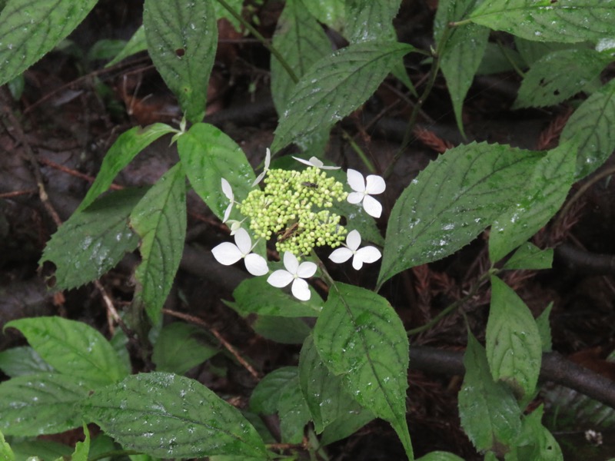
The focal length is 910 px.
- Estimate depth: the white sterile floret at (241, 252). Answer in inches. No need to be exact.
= 17
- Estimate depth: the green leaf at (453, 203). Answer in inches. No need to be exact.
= 18
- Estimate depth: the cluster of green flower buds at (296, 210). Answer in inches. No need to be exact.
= 17
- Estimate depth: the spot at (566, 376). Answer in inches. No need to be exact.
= 22
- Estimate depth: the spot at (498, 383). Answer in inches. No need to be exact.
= 20
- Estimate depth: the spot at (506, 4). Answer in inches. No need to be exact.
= 18
